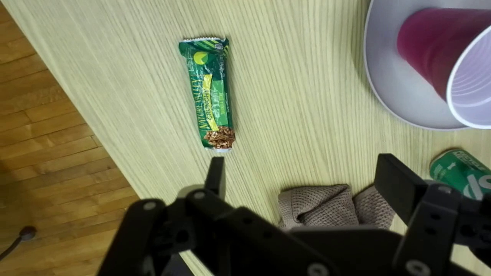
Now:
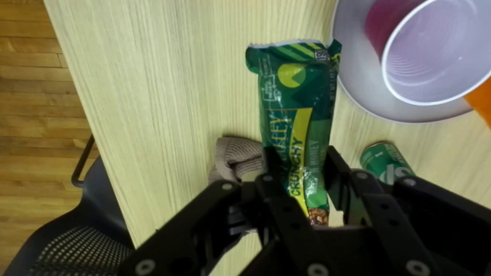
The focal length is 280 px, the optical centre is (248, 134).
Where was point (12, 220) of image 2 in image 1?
out of view
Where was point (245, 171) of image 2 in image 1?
[316, 220]
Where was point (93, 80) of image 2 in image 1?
[147, 177]
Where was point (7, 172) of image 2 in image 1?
[75, 254]
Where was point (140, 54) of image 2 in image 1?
[184, 142]
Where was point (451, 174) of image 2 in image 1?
out of view
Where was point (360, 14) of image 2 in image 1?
[392, 40]
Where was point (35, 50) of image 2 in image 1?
[72, 138]
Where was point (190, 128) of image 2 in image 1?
[247, 193]
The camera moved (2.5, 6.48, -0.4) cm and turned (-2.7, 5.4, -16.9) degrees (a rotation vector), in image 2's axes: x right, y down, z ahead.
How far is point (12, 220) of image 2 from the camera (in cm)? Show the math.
Same point in image 1: out of view, so can't triangulate
Depth by eye ≈ 167.7 cm
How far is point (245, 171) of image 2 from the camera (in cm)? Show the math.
Same point in image 1: (316, 220)
Lens distortion: small
With the camera's turn undone = (316, 220) rotated by (2.7, -5.4, 16.9) degrees = (263, 217)
Shift in y = 217 - 171 = 46 px
Pixels from centre = 217 - 134 = 83 px
Depth = (focal length * move down - pixels from centre * move ahead) / shift = (280 * 6.48 - 83 * (-0.4)) / 46 = (1814.4 - (-33.2)) / 46 = 1847.6 / 46 = 40.2 cm
